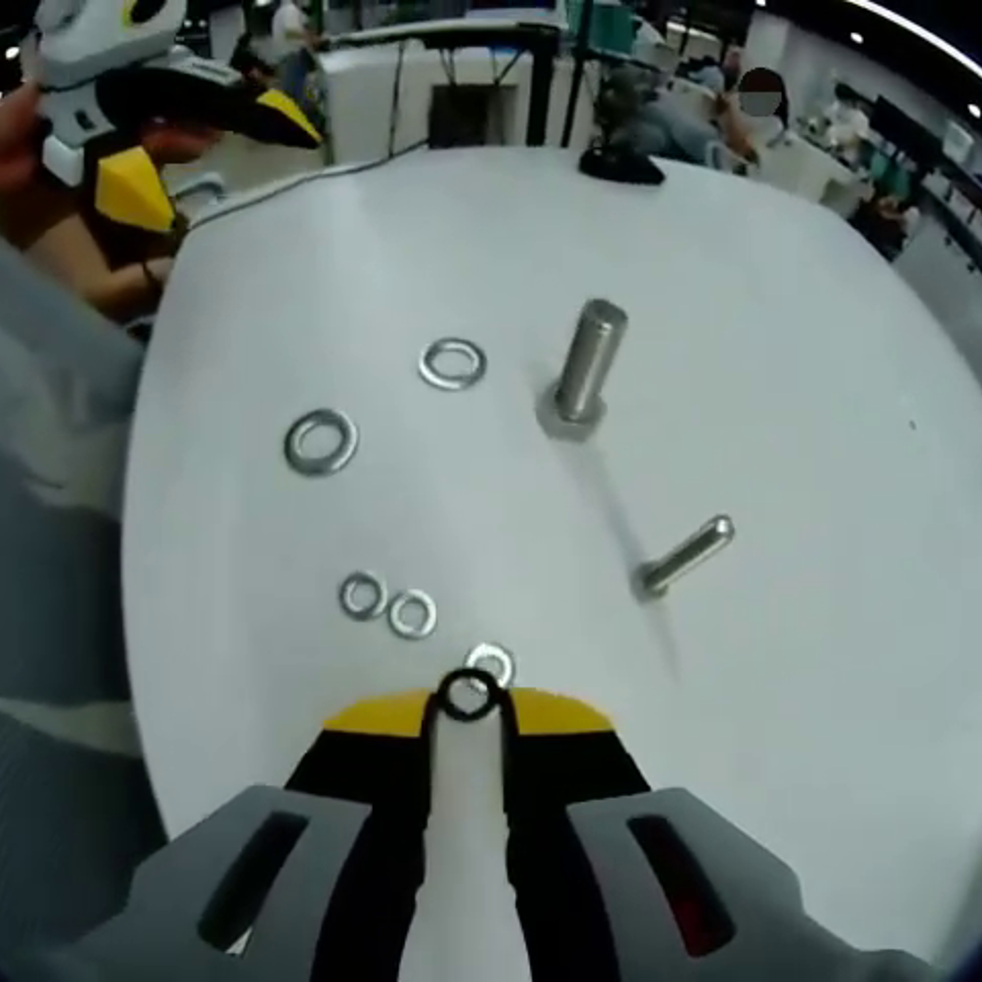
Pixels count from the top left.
1. More than 2 in wide: is that true of the small washer at [449, 346]? Reply YES or NO.
NO
2. depth of the small washer at [449, 346]
roughly 8.9 in
